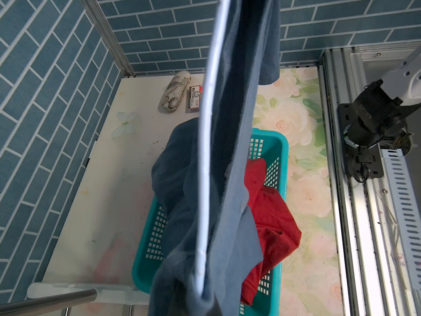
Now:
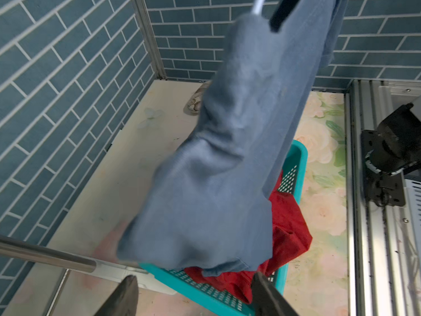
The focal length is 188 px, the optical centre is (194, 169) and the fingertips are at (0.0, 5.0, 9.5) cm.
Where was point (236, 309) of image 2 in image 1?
[239, 314]
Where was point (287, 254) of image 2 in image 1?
[279, 253]
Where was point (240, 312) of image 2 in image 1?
out of view
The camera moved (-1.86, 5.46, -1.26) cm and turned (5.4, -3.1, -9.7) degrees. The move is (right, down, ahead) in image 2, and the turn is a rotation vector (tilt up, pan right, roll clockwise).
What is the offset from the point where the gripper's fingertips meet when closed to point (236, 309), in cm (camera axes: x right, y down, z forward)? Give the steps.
Match in image 1: (239, 314)
Lens distortion: small
With the camera's turn undone = (239, 314) rotated by (-5.4, 3.1, 9.7) degrees = (225, 354)
Shift in y = 354 - 309 = 45 px
Pixels from centre = 354 - 169 = 185 px
Depth = (focal length · move down - pixels from centre · move ahead) / shift = (188 · 5.46 - 185 · (-1.26)) / 45 = (1026.48 - (-233.1)) / 45 = 1259.58 / 45 = 28.0 cm
Right of the camera ≈ 6.3 cm
Down from the camera ≈ 19.4 cm
Offset = (right, down, depth) - fingertips = (6.3, 19.4, 28.0) - (0.0, 5.0, 9.5) = (6.3, 14.4, 18.5) cm
Between the fingers? no
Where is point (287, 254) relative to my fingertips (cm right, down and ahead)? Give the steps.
Match in image 1: (279, 253)
Lens distortion: small
With the camera's turn undone = (279, 253) rotated by (-5.4, 3.1, 9.7) degrees = (278, 293)
Shift in y = 293 - 254 = 39 px
Pixels from centre = 293 - 169 = 124 px
Depth = (focal length · move down - pixels from centre · move ahead) / shift = (188 · 5.46 - 124 · (-1.26)) / 39 = (1026.48 - (-156.24)) / 39 = 1182.72 / 39 = 30.3 cm
Right of the camera ≈ 15.0 cm
Down from the camera ≈ 12.7 cm
Offset = (right, down, depth) - fingertips = (15.0, 12.7, 30.3) - (0.0, 5.0, 9.5) = (15.0, 7.7, 20.8) cm
Between the fingers? no
